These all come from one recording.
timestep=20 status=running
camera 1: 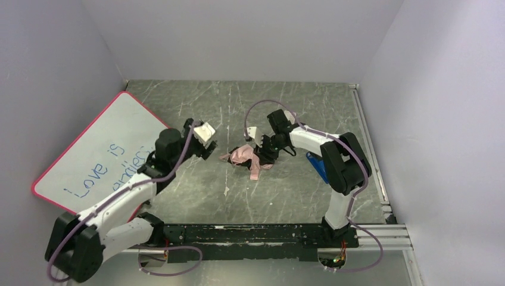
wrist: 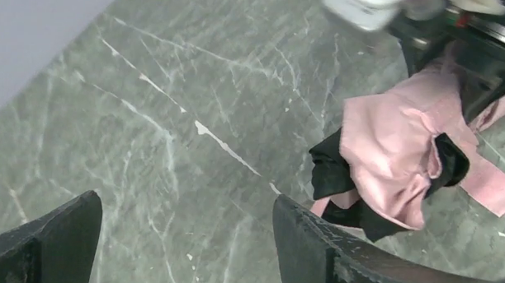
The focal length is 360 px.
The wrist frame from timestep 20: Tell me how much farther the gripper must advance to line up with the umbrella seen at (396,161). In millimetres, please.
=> 68 mm
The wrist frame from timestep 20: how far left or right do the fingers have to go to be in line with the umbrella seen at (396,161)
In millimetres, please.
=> Right by 136 mm
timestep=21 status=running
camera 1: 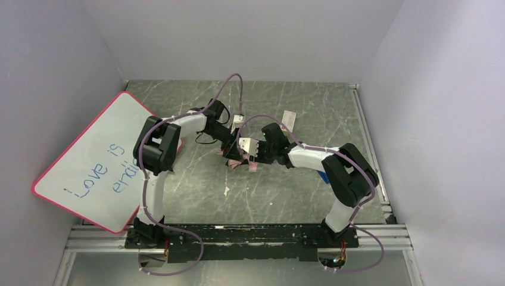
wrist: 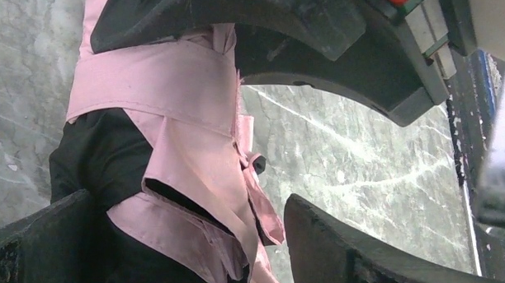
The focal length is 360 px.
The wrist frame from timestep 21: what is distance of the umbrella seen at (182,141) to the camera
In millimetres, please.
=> 122 mm
